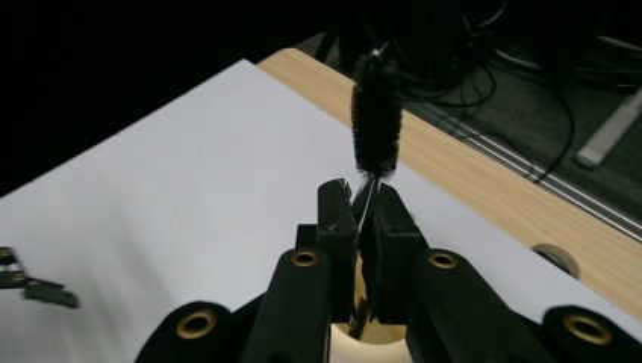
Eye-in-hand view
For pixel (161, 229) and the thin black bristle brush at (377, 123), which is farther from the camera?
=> As for pixel (161, 229) and the thin black bristle brush at (377, 123), the farther away is pixel (161, 229).
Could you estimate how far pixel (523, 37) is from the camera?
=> In camera coordinates, pixel (523, 37) has a depth of 154.2 cm.
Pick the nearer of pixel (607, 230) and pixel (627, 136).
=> Comparing pixel (607, 230) and pixel (627, 136), the smaller distance from the camera belongs to pixel (607, 230).
